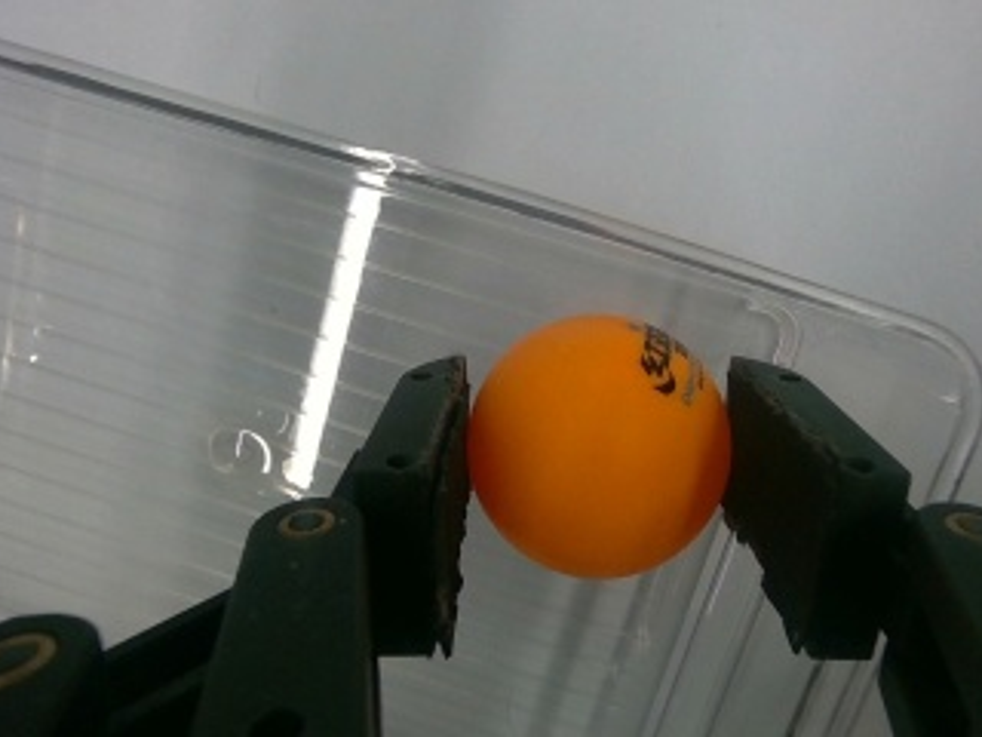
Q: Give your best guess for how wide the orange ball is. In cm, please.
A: Roughly 3.4 cm.
